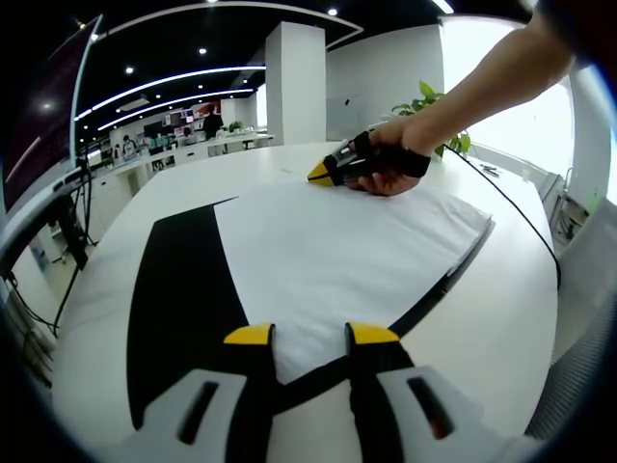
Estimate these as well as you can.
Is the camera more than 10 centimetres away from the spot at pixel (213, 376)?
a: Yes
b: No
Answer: b
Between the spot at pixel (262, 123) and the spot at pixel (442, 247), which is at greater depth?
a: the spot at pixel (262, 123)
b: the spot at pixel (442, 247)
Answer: a
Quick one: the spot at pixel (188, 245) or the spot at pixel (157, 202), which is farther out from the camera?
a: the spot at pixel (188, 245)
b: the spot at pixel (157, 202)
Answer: b
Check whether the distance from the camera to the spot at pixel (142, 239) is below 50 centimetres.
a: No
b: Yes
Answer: b
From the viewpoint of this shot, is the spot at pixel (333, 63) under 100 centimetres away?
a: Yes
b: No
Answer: b
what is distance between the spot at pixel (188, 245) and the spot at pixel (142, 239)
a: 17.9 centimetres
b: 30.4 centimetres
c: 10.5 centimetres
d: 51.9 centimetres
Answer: c
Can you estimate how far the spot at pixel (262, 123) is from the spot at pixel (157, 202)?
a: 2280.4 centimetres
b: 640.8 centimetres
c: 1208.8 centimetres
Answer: b
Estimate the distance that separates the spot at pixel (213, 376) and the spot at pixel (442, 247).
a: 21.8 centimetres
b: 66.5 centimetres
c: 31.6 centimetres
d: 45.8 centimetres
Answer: a
